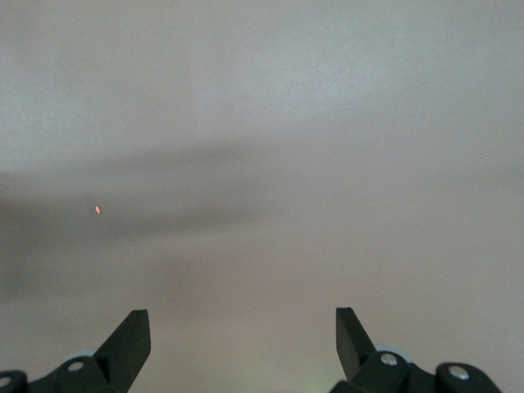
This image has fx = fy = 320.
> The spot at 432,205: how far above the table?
Approximately 0.0 centimetres.
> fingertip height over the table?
Approximately 39.0 centimetres.
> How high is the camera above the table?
Approximately 53.1 centimetres.
